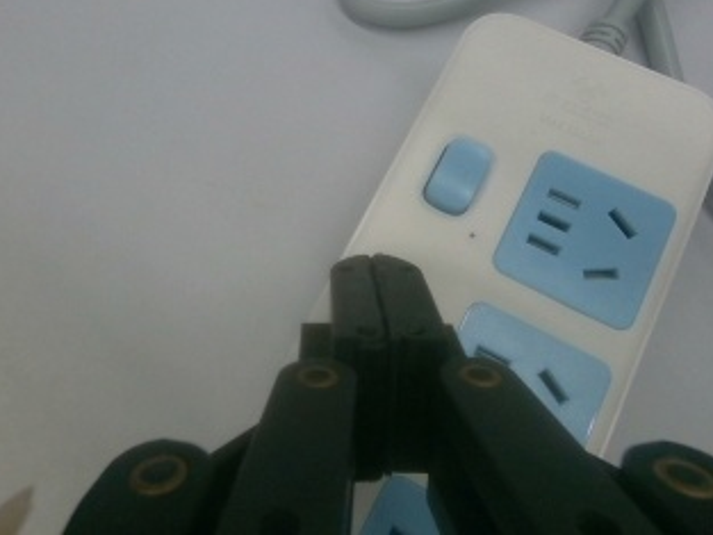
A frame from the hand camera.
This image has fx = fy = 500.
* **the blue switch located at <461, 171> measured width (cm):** 1.1
